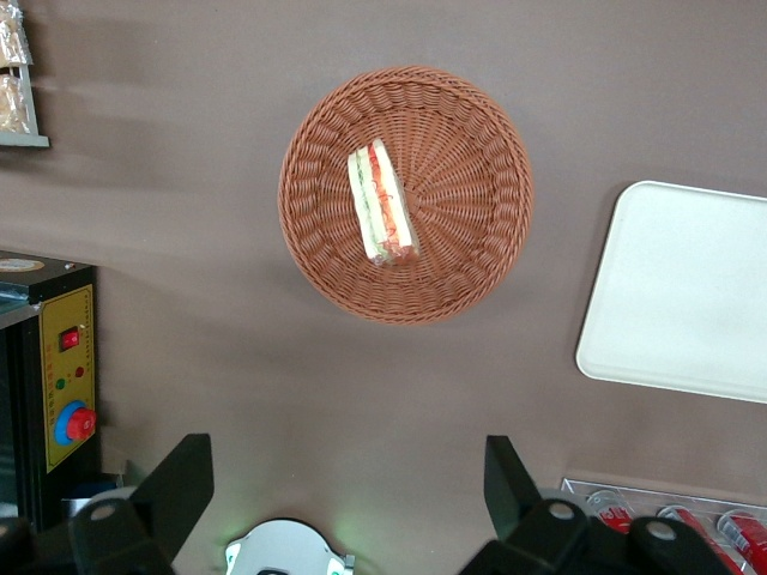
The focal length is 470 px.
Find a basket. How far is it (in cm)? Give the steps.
Location: (473, 193)
Endpoints: (405, 68), (405, 324)
Apparent span = 324 − 68 = 256 px
Actual span ≈ 28.9 cm
Depth = focal length × actual span / apparent span = 470 × 28.9 / 256 = 53.1 cm
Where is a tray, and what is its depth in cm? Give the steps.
Location: (683, 294)
Endpoints: (669, 388), (698, 188)
Apparent span = √((698 − 669)² + (388 − 188)²) = 202 px
Actual span ≈ 26.9 cm
Depth = focal length × actual span / apparent span = 470 × 26.9 / 202 = 62.6 cm
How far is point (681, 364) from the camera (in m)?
0.627
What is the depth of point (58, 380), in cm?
58.9
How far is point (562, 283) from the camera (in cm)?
60.7
